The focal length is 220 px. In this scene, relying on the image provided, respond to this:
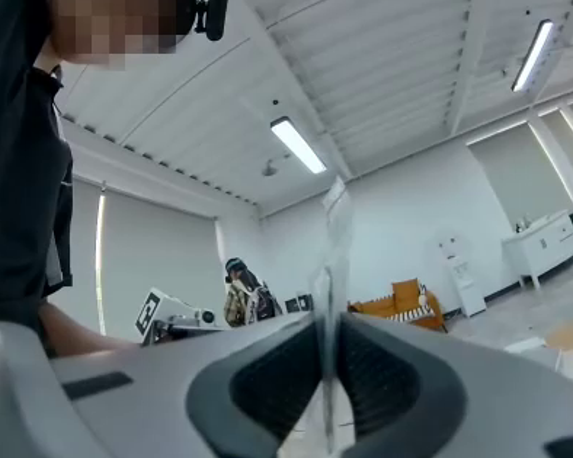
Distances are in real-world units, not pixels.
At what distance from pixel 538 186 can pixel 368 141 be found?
318.7 cm

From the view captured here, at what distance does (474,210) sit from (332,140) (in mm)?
2592

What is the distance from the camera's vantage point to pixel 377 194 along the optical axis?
3561 mm

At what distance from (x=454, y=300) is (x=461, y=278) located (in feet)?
1.577

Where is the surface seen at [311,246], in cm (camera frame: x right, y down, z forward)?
(45.7, 32.5, 403.1)

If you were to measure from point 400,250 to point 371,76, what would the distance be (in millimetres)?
2638

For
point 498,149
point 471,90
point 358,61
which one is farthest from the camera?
point 498,149

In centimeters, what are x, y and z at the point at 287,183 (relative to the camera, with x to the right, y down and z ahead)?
(-0.1, -80.5, 391.0)

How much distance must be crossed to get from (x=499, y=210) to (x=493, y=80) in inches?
82.57

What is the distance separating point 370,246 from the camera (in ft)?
11.536

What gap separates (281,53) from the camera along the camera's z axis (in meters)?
1.582

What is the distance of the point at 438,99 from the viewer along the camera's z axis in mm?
2277

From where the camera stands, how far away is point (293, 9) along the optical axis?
3.976 feet

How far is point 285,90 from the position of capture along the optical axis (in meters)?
1.983

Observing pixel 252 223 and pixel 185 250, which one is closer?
pixel 185 250

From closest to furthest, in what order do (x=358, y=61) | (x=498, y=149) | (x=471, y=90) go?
(x=358, y=61) < (x=471, y=90) < (x=498, y=149)

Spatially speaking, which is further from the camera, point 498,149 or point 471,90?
point 498,149

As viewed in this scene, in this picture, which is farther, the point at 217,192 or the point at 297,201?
the point at 297,201

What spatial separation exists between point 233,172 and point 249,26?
2.129 meters

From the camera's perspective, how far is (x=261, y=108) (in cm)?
216.4

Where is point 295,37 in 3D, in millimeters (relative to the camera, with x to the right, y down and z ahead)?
(2, -1577, 1446)

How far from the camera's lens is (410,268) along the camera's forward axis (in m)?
3.139

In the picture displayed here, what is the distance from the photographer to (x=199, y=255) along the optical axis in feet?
10.659
